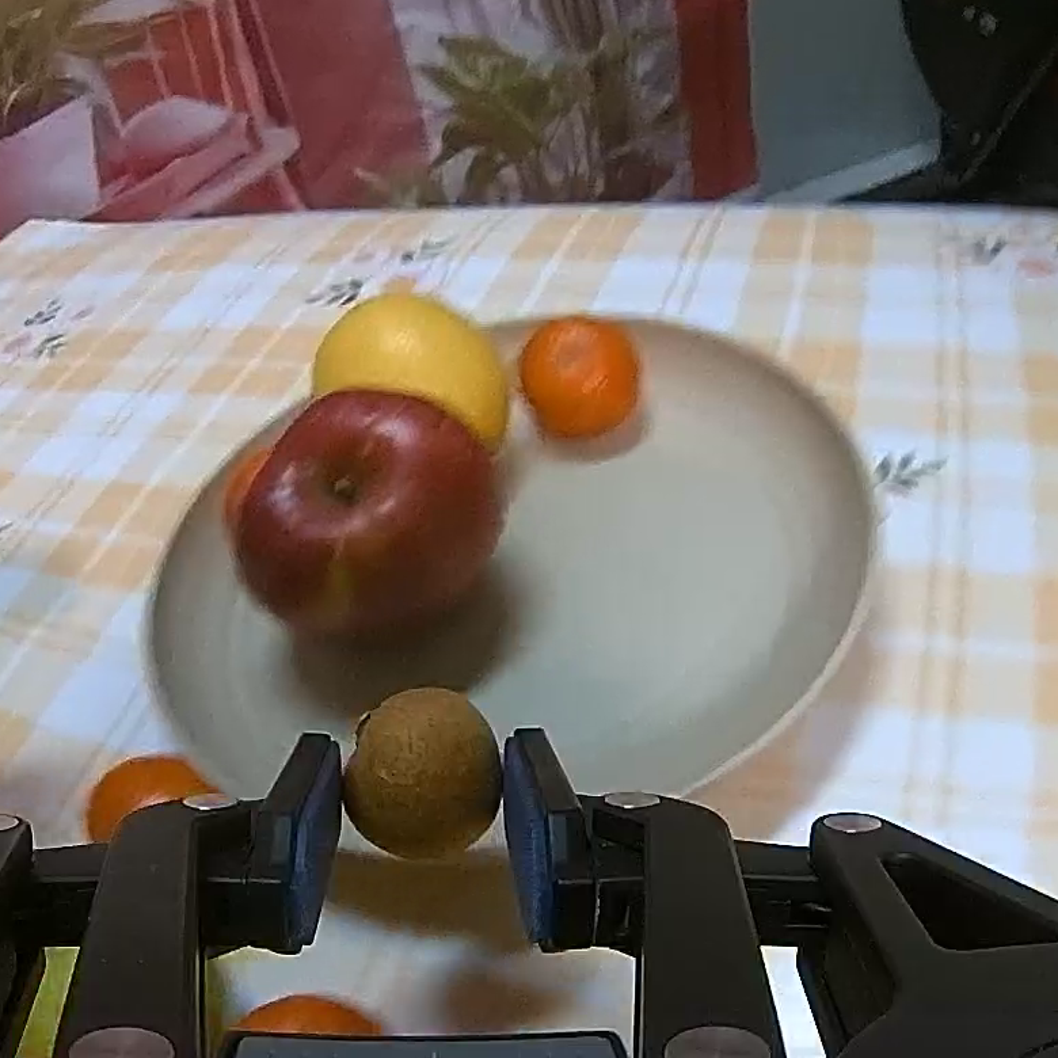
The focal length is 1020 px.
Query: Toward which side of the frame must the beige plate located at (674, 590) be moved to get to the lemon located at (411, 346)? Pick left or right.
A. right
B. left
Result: B
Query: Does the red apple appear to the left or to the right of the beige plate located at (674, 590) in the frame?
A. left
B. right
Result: A
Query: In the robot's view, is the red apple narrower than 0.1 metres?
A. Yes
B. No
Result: A
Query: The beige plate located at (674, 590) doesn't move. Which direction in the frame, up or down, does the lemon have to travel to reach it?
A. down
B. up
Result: A
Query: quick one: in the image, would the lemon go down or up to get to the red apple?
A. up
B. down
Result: B
